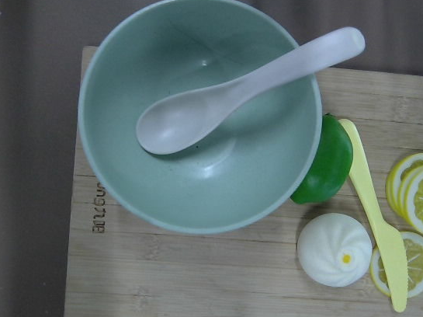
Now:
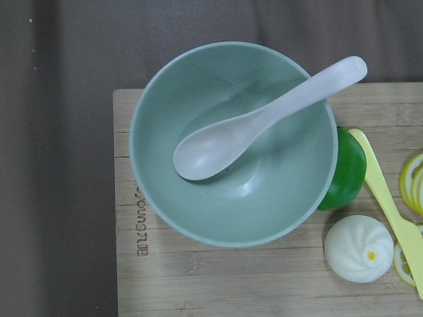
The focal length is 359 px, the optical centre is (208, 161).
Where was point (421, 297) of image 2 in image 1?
[395, 309]
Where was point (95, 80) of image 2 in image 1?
[65, 34]
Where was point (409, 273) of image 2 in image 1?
[385, 282]
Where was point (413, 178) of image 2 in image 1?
[402, 179]
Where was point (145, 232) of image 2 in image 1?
[103, 208]
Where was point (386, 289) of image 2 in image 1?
[359, 296]
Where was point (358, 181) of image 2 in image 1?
[342, 176]
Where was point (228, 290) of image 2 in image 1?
[188, 280]
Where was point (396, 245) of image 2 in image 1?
[374, 250]
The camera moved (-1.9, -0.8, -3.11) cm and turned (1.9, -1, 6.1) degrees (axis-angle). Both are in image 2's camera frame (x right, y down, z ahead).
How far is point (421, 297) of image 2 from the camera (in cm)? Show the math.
In image 1: (395, 309)
Lens distortion: small
With the camera's turn undone = (395, 309) rotated by (-1.9, 1, -6.1) degrees = (421, 303)
Shift in y = 303 − 297 = 6 px, too small to triangulate
Depth by eye ≈ 33.6 cm
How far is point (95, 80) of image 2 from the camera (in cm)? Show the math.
In image 1: (65, 34)
Lens distortion: small
With the camera's turn undone = (65, 34) rotated by (-1.9, 1, -6.1) degrees = (62, 63)
Shift in x = 62 − 95 = -33 px
Pixels from centre = 62 − 208 = -146 px
Depth = (focal length × move right − pixels from centre × move ahead) ÷ shift = (359 × (-1.9) − (-146) × (-3.11)) ÷ (-33) = (-682.1 − 454.06) ÷ (-33) = -1136.16 ÷ (-33) = 34.4 cm
